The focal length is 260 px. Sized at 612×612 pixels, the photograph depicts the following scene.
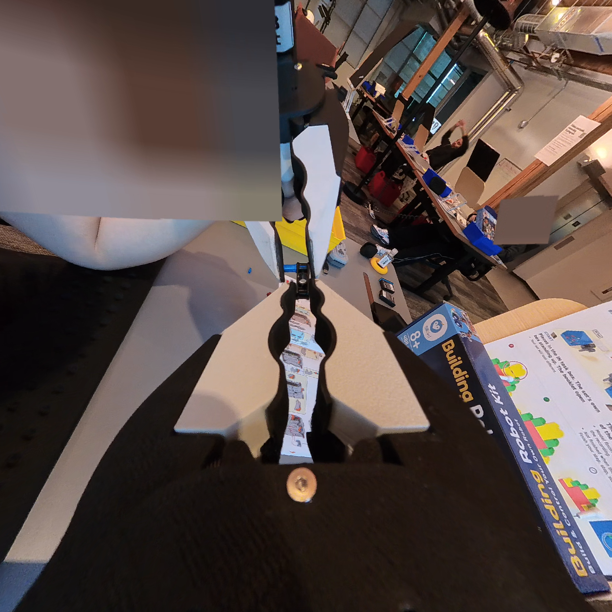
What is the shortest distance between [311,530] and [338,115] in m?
0.208

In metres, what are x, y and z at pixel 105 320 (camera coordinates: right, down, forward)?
(-0.252, 0.018, 0.323)

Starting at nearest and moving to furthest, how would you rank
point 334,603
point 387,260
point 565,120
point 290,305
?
point 334,603
point 290,305
point 387,260
point 565,120

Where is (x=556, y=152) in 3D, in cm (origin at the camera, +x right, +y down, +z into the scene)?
(259.0, -159.3, 265.9)

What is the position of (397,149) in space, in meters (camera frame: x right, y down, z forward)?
(1.205, -2.060, 3.376)

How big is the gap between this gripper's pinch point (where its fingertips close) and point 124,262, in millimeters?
303

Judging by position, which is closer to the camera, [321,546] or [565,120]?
[321,546]

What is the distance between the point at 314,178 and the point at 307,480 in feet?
0.505

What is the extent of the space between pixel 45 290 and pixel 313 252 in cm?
35.4

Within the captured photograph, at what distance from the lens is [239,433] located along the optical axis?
0.213 ft

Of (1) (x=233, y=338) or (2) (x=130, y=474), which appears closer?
(2) (x=130, y=474)

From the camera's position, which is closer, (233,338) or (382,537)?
(382,537)

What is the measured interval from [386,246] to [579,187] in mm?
5040

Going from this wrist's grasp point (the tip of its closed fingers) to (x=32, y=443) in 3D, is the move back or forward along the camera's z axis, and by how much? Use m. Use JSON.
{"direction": "forward", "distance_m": 0.080}

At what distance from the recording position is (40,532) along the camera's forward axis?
22.1 centimetres

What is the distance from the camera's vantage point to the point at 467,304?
3.419 metres

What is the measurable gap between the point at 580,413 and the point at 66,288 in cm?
68.6

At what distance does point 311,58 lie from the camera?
7.179ft

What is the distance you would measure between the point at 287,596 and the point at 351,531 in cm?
1.3

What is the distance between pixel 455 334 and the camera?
0.377 m

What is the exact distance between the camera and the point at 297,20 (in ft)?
6.698

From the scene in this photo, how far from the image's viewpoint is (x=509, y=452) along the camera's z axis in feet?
0.895

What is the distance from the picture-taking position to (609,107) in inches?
93.92

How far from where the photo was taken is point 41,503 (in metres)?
0.230

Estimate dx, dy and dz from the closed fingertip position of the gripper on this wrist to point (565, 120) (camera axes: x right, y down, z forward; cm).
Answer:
(466.0, -332.4, 445.4)

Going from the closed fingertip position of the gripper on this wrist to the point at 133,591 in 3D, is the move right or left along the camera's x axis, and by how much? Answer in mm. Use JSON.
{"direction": "left", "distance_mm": 24}

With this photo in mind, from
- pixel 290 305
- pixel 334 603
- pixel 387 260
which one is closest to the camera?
pixel 334 603
